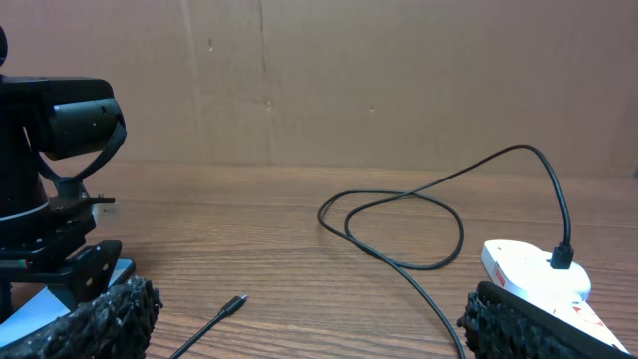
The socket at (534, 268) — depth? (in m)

0.309 meters

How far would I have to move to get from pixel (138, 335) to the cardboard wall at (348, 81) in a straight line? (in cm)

53.7 centimeters

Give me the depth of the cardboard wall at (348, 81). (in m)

0.568 meters

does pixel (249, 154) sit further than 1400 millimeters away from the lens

no

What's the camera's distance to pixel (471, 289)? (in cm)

34.1 centimeters

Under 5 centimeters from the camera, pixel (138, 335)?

no

